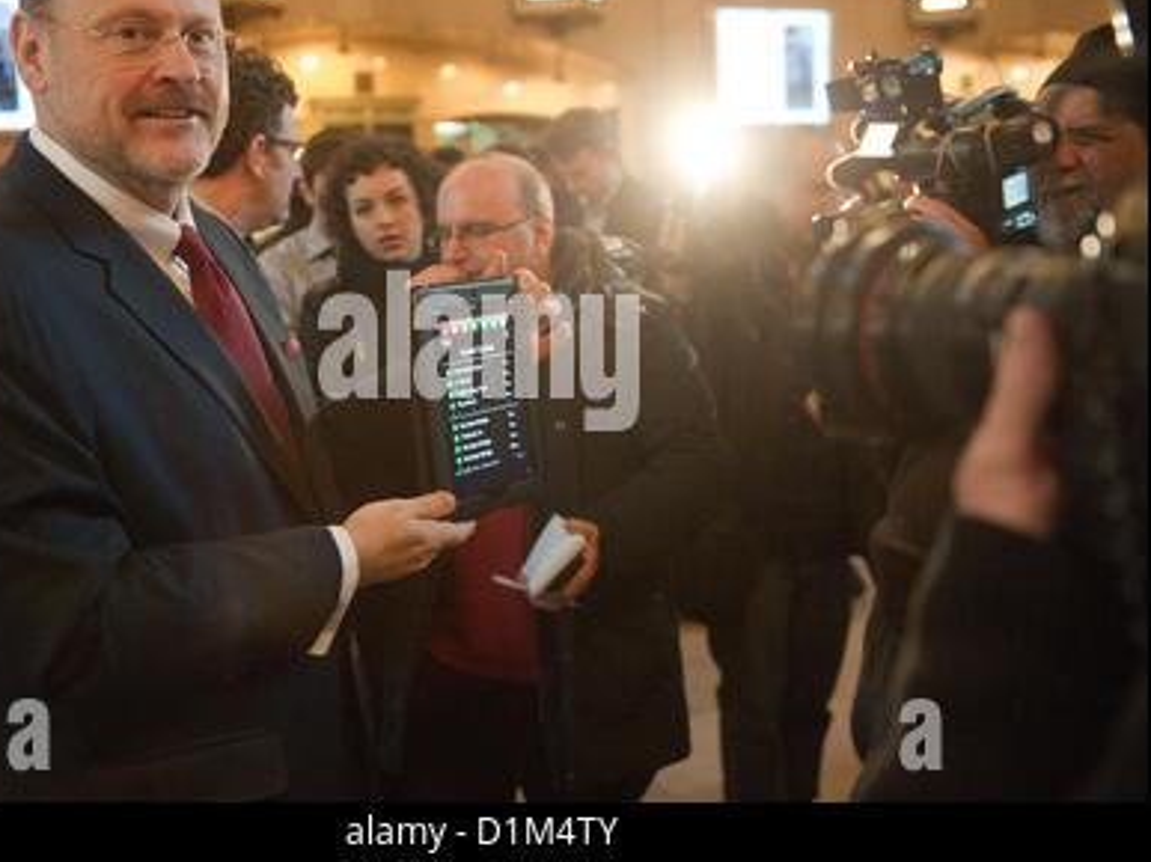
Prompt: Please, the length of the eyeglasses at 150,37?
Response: About 0.17 m.

